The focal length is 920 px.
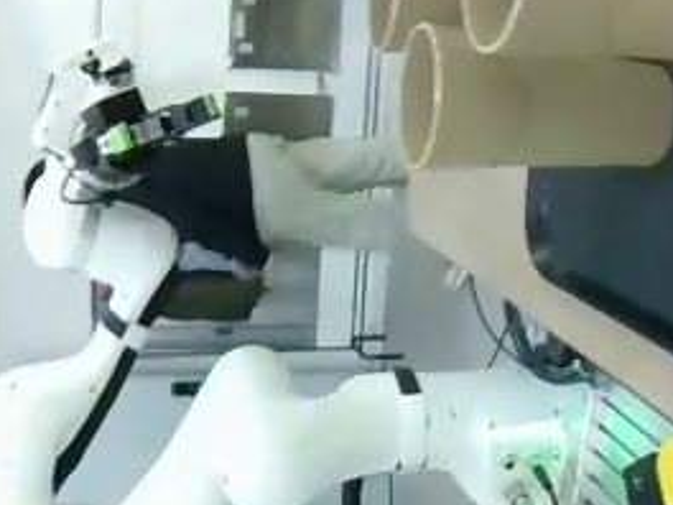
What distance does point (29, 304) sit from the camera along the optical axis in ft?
14.168

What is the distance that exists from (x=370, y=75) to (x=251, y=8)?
63.5cm

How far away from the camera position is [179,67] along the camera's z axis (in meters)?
4.245

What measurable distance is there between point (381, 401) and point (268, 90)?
11.217 ft

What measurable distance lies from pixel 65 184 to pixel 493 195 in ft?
1.552

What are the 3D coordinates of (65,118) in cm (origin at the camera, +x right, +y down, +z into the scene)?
(-28.9, -14.7, 95.7)

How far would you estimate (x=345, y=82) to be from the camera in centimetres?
426.8

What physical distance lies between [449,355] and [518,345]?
2.748 metres

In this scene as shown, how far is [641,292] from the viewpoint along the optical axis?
22.84 inches

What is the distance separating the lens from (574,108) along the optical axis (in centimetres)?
51.6

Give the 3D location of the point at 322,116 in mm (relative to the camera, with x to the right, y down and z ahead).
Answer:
(-69, -638, 4304)

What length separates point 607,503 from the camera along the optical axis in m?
0.887

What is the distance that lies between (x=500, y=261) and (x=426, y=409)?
21.1 centimetres

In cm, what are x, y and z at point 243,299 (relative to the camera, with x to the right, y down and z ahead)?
(-42.3, 20.9, 419.4)

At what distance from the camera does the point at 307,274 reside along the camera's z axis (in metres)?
4.404

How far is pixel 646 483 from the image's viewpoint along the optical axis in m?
0.801

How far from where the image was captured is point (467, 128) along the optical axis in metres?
0.502
